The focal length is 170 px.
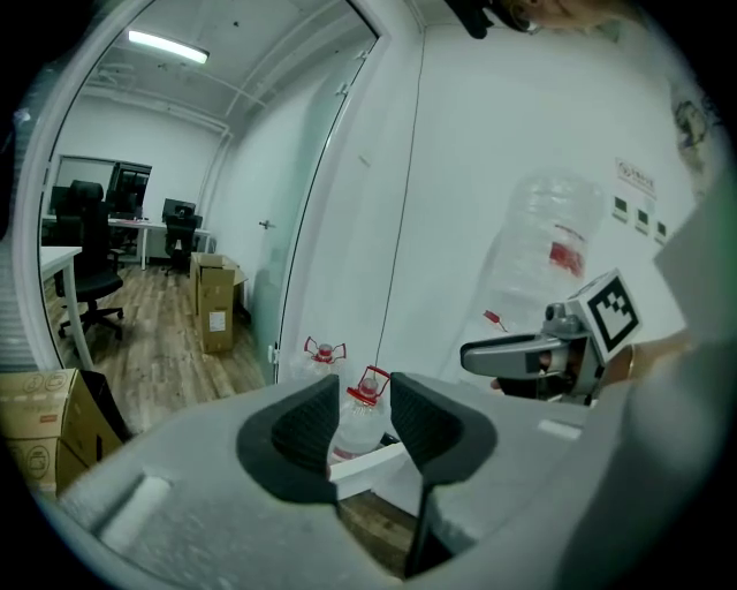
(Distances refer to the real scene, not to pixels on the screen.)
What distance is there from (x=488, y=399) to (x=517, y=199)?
54.0 centimetres

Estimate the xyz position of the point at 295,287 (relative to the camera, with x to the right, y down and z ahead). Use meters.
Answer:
(-0.312, -0.017, 0.718)

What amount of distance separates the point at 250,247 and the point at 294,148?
104.5cm

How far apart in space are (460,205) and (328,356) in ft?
2.79

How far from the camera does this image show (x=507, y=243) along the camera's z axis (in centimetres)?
38.2

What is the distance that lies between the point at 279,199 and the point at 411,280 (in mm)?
1203

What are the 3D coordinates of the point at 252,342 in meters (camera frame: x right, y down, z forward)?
(-1.032, 0.464, 1.365)

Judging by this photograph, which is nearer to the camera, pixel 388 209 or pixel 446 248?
pixel 446 248

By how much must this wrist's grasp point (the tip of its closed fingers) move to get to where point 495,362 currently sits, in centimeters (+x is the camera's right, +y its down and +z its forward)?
(11.7, 1.6, 3.0)

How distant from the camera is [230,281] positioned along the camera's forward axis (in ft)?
3.41

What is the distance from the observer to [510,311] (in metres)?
0.38

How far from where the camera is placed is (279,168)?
128.8 cm

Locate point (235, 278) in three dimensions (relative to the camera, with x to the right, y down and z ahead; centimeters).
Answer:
(-101.7, -10.1, 115.0)

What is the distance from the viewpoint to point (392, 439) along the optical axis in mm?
771

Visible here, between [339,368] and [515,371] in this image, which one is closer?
[515,371]

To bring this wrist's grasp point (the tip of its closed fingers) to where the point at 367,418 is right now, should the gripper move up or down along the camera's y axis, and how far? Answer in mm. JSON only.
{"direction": "down", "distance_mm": 398}

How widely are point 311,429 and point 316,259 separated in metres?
0.74

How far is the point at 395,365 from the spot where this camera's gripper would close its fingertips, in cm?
71.8

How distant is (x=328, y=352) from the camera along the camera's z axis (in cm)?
74.5

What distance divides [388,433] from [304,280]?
0.92 m

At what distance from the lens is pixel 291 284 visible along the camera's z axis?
2.295ft

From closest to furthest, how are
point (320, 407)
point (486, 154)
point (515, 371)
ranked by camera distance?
point (320, 407) → point (515, 371) → point (486, 154)

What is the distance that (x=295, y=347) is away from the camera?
2.611ft

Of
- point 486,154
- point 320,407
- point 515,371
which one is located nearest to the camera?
point 320,407

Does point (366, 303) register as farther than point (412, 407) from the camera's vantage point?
Yes

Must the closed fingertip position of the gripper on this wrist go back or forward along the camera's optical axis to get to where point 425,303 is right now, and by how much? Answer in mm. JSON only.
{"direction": "forward", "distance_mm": 578}

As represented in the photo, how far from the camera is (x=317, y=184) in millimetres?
628
